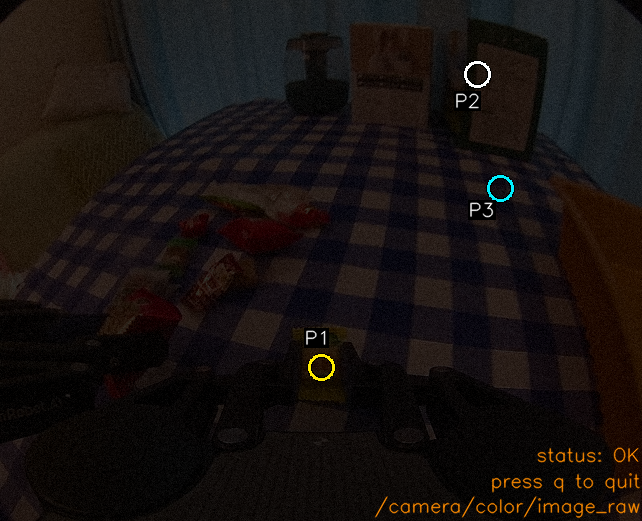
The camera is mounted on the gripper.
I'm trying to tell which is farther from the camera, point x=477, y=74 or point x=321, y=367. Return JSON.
{"answer": "point x=477, y=74"}

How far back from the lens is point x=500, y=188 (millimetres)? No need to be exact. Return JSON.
{"answer_mm": 293}

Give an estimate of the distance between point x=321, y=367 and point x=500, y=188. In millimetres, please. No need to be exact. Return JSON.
{"answer_mm": 300}

